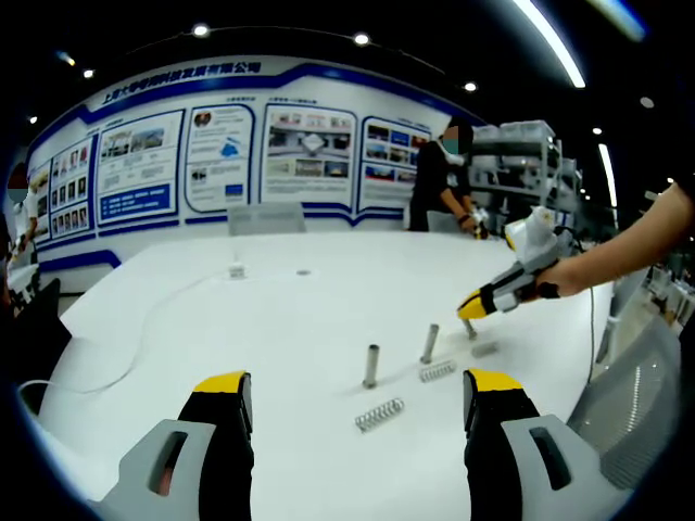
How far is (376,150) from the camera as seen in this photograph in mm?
2296

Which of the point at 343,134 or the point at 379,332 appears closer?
the point at 379,332

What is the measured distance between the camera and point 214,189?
1.797 metres

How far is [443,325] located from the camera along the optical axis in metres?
0.381

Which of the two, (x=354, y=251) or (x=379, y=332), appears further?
(x=354, y=251)

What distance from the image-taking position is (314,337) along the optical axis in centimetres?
33.2

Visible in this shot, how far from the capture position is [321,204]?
228.1 centimetres

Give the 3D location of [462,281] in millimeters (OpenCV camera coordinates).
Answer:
(304, 46, 599)

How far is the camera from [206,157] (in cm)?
166.0

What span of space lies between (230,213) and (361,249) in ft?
2.234

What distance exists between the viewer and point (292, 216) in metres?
1.212

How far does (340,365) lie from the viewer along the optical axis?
0.277 m

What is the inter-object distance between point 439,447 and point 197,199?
238.0 centimetres

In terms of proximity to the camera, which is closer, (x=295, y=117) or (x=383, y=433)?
(x=383, y=433)

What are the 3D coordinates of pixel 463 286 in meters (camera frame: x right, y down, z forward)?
(0.291, 0.055, 0.566)

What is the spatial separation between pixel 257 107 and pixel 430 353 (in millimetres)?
2389

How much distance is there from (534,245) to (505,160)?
3.749 metres
